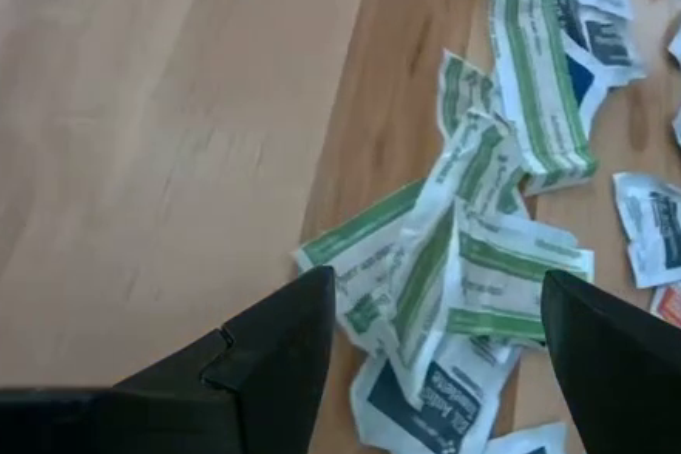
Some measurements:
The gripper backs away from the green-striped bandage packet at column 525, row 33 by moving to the left.
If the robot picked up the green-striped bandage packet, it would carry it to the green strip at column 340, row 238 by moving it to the left in the frame.
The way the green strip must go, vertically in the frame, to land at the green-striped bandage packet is up.
